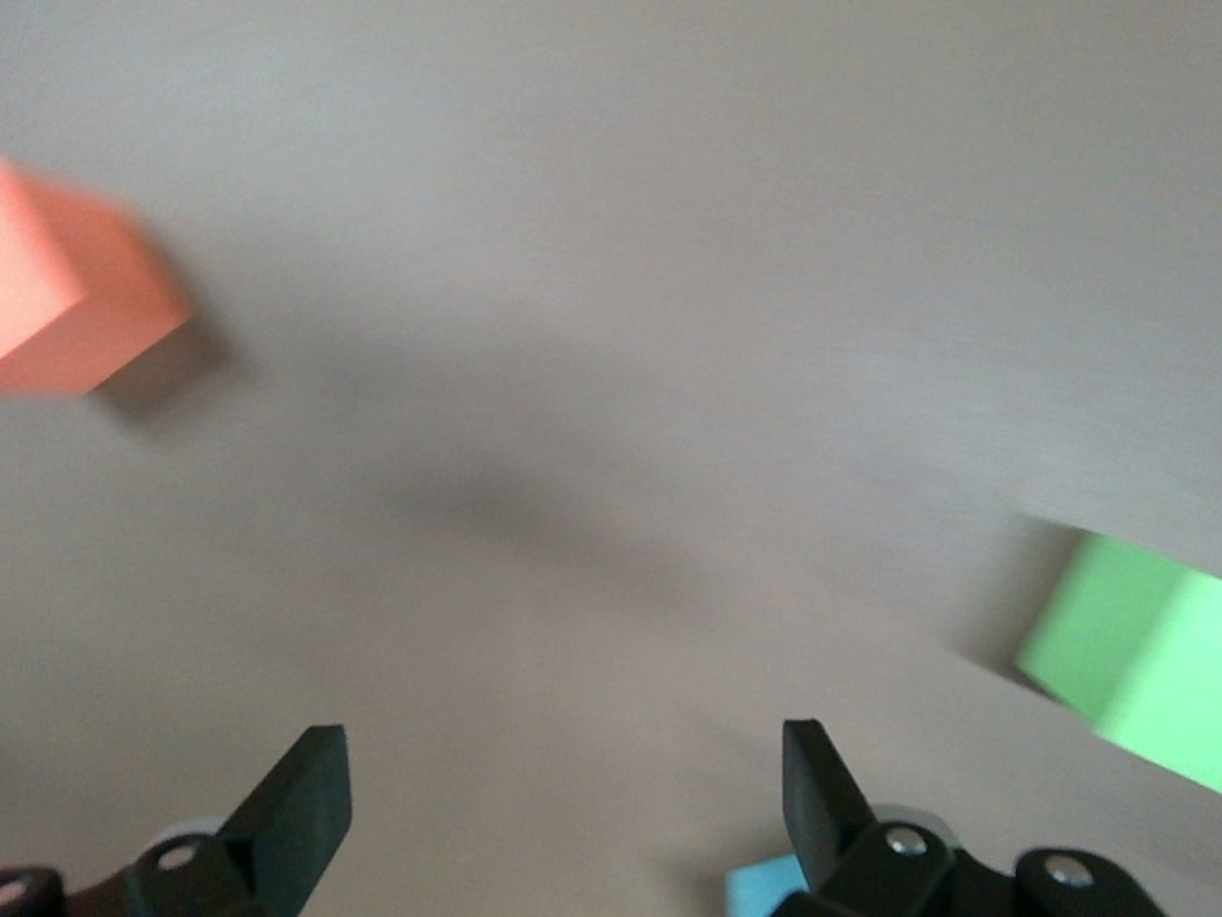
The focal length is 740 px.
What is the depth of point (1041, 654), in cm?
28.1
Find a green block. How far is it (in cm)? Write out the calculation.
Pixel: (1127, 640)
Endpoints: (1111, 740), (1190, 568)
Apparent size = √((1190 - 1111)² + (740 - 568)²) = 189 px
Real size ≈ 6.0 cm
Depth = focal length × real size / apparent size = 740 × 6.0 / 189 = 23.5 cm
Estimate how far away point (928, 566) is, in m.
0.290
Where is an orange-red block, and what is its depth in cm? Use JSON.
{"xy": [90, 297], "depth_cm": 27.2}
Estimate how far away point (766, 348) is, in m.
0.291
